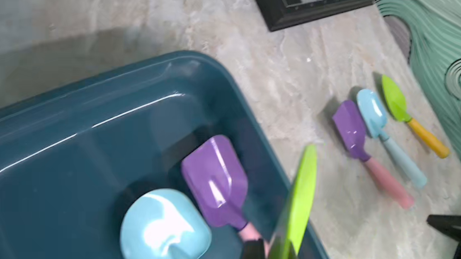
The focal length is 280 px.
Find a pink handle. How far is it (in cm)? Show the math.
Pixel: (377, 169)
Endpoints: (367, 160), (411, 206)
Size in pixels = √((411 − 367)² + (206 − 160)²) = 64 px
Physical size ≈ 10.5 cm
Depth = focal length × physical size / size in pixels = 280 × 10.5 / 64 = 45.9 cm
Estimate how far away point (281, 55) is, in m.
0.45
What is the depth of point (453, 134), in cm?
74.0
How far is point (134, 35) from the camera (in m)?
0.33
